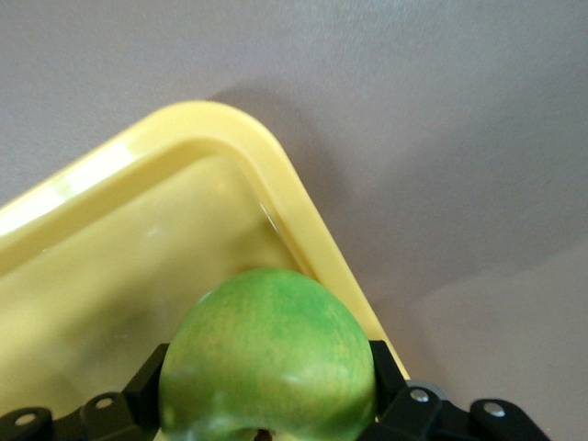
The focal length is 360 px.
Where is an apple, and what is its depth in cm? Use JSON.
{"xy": [268, 360], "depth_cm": 10.9}
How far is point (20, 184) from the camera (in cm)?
17.2
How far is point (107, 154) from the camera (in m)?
0.137
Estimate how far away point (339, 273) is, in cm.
15.4
